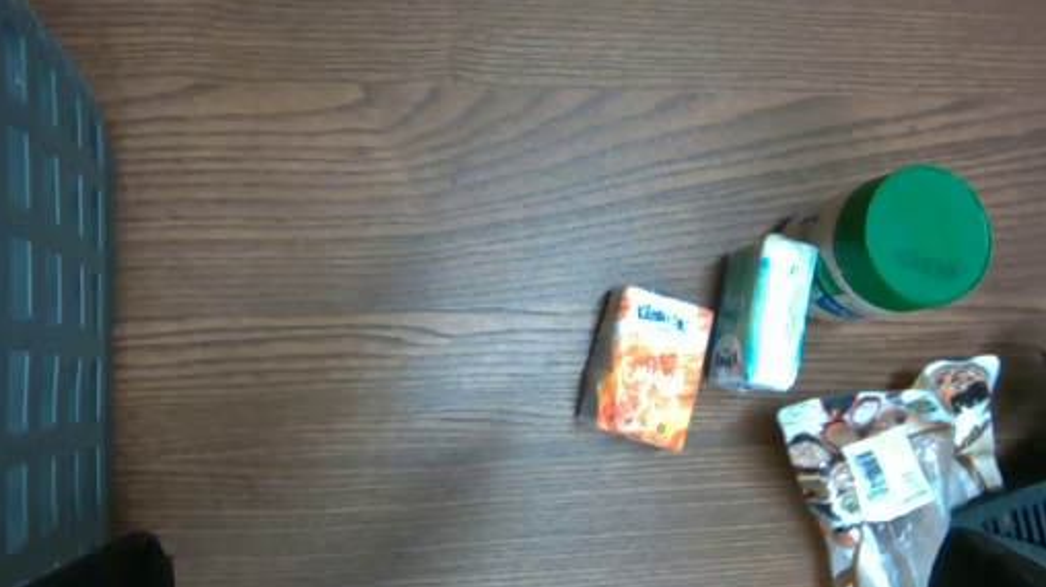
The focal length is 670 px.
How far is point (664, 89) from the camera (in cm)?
37.8
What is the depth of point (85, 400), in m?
0.267
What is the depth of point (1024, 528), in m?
0.354
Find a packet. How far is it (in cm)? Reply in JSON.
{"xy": [890, 447], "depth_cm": 34.7}
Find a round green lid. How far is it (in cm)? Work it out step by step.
Location: (915, 239)
Edge pixels: (839, 265), (985, 216)
Apparent span = sqrt((985 - 839)^2 + (265 - 216)^2) = 154 px
Actual span: about 7.1 cm
Distance from the camera = focal length * actual span / apparent span = 670 * 7.1 / 154 = 30.9 cm
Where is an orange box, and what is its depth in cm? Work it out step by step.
Location: (653, 334)
Edge pixels: (626, 434), (668, 298)
Apparent span = sqrt((668 - 626)^2 + (434 - 298)^2) = 142 px
Actual span: about 7.2 cm
Distance from the camera = focal length * actual span / apparent span = 670 * 7.2 / 142 = 34.0 cm
